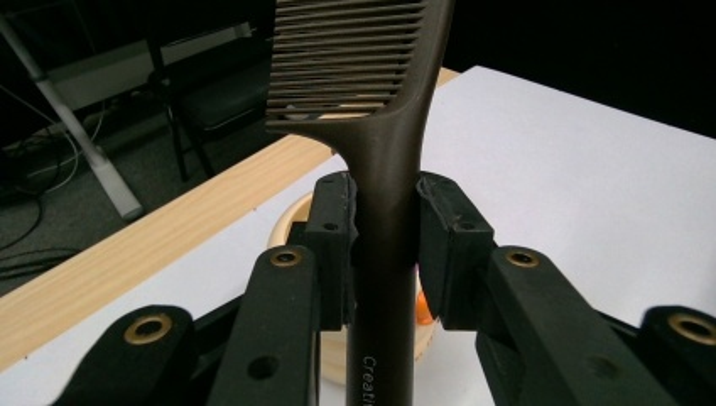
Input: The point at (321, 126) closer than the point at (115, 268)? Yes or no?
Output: Yes.
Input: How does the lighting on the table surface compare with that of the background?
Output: The table surface is brightly lit, whereas the background is considerably darker.
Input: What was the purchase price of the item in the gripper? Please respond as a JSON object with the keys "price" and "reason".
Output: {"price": null, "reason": "The purchase price cannot be determined from the photo."}
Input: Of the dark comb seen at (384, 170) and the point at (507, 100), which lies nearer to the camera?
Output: dark comb seen at (384, 170)
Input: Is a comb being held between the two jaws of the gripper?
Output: Yes, a comb is held between the two jaws.
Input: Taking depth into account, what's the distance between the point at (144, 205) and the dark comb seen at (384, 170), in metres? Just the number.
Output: 1.474
